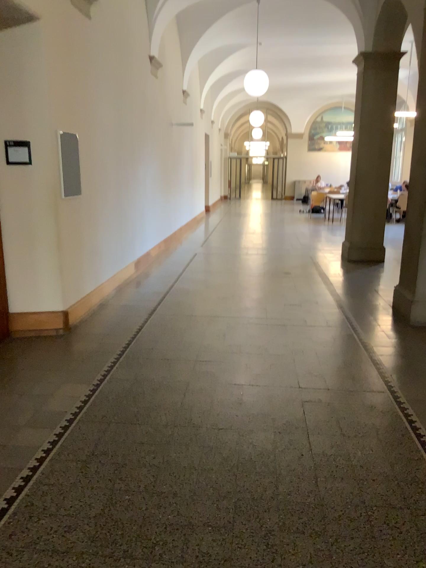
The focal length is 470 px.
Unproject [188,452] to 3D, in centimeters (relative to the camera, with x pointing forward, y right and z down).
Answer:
(262, -13, 97)

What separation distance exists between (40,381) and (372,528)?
96.2 inches

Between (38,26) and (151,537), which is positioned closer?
(151,537)

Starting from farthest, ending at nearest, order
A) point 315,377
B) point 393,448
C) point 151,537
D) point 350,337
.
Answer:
point 350,337
point 315,377
point 393,448
point 151,537

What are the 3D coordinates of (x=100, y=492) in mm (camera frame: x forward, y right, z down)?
(2283, -542, 1038)

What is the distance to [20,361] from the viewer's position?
3824mm

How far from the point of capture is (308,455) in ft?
8.54

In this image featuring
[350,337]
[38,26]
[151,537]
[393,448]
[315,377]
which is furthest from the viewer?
[350,337]

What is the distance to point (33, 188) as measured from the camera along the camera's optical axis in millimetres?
4152

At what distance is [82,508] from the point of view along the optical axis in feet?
7.14

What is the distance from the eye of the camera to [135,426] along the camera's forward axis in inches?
114

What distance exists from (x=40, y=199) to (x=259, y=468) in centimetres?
296

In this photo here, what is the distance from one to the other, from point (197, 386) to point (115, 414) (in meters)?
0.67

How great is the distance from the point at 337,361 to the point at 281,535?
2.04 metres

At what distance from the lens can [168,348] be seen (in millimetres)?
4152

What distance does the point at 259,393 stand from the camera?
3350 mm

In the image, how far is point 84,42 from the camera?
468cm

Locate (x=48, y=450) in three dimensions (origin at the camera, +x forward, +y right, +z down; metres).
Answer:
(2.59, -0.90, 0.95)

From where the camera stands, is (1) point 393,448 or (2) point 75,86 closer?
(1) point 393,448

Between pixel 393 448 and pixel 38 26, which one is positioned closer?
pixel 393 448

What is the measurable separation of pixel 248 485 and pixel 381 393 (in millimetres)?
1444

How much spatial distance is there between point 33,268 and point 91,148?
4.82ft

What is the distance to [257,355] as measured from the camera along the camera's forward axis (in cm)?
403
